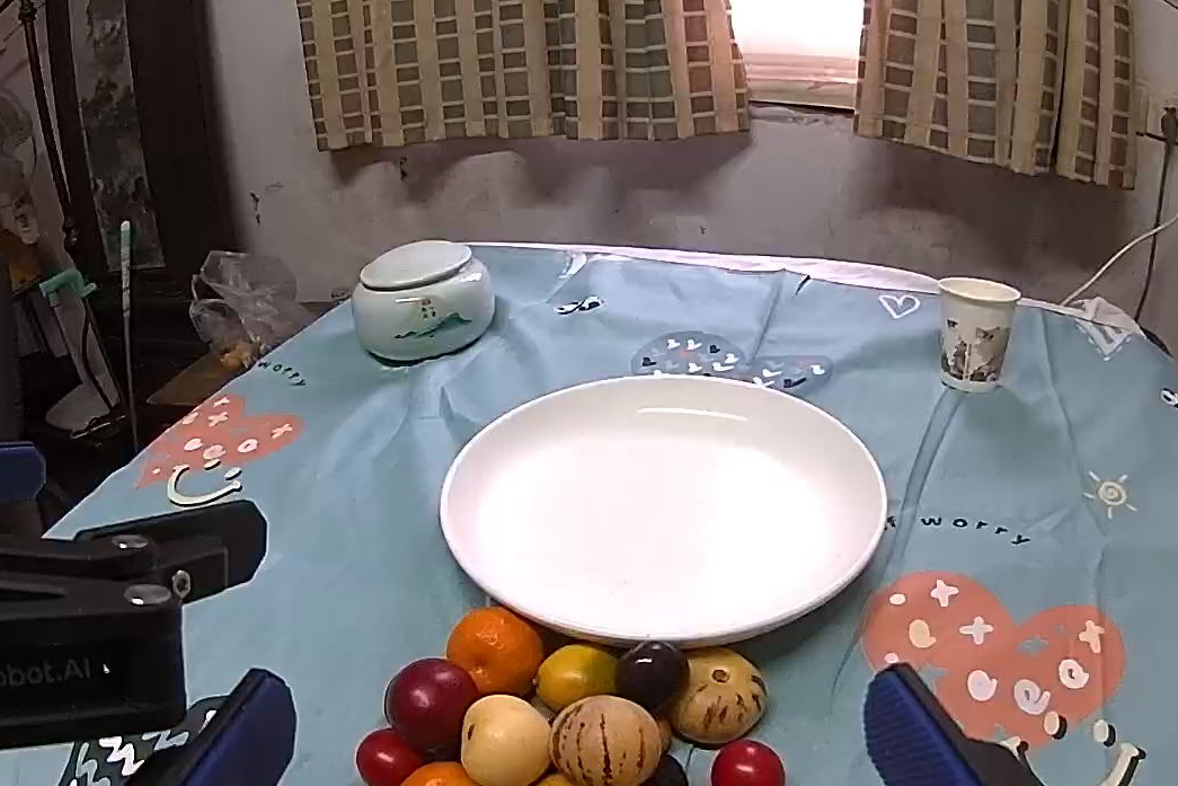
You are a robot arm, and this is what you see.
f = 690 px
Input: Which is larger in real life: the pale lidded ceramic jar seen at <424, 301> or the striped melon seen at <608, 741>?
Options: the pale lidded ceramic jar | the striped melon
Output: the pale lidded ceramic jar
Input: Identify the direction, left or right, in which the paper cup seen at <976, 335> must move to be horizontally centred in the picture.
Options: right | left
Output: left
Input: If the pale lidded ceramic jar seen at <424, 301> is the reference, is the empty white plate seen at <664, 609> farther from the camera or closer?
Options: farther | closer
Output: closer
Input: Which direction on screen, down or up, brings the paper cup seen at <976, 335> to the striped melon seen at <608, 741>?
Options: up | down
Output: down
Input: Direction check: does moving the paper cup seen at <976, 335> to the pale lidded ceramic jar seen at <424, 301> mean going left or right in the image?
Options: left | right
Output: left
